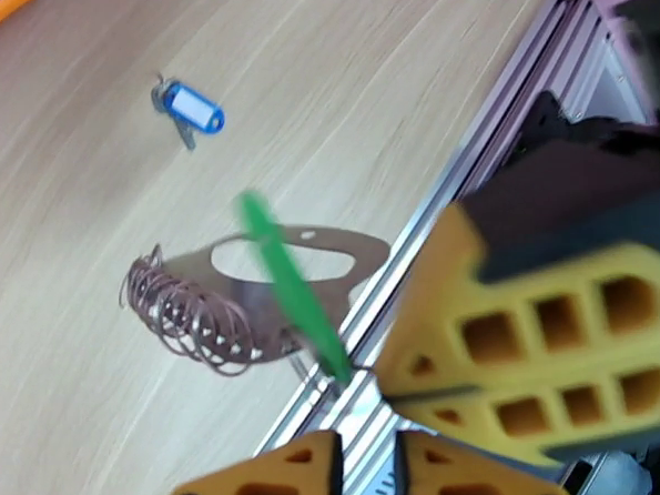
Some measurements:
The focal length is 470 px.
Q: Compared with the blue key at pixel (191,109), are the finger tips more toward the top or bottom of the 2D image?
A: bottom
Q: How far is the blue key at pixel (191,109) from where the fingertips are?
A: 0.271m
